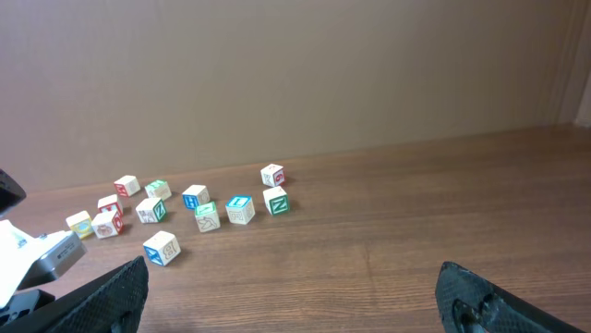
By how much, and which way, is the green-marked cube near (275, 195) off to the side of the gripper? Give it in m.
Answer:
0.028 to the left
how far do the fingers have to go forward to get to the green-marked cube near (275, 195)
Give it in m. Leave out the unit.
Answer:
0.319
Does the blue-marked cube near (196, 195) lie left or right of the jaws?
Answer:
left
What's the distance to the blue-marked cube near (196, 195) from the camera position? Give it in m. Leave out the unit.
Answer:
0.492
